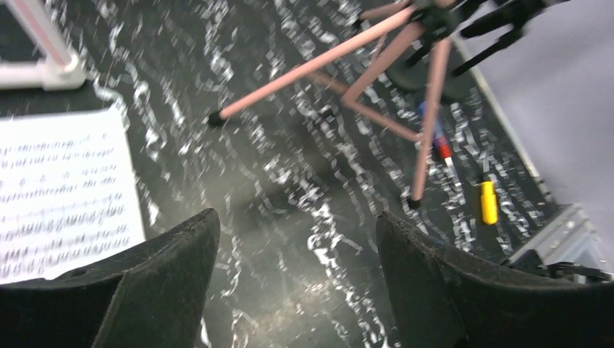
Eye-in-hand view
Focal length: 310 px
Question: Tell me: does a rightward step of the gripper take it toward the page at (71, 222)? (Y/N)
Answer: N

Question: camera frame: the location of the pink pole at (389, 25) relative to the page at (71, 222), as left/right, up/down, forward/back distances?
Answer: Right: 38.5 cm / up: 22.5 cm / back: 4.4 cm

Question: gripper goes 20 cm forward, fingertips past the music stand at (54, 74)? (Y/N)
Answer: N

Question: Where is the pink pole at (389, 25) relative to the music stand at (54, 74) in the image, left or right?
Answer: Right

Question: Answer down or up: on screen, which way is the music stand at (54, 74) from the page at (71, 222)?
Answer: Up

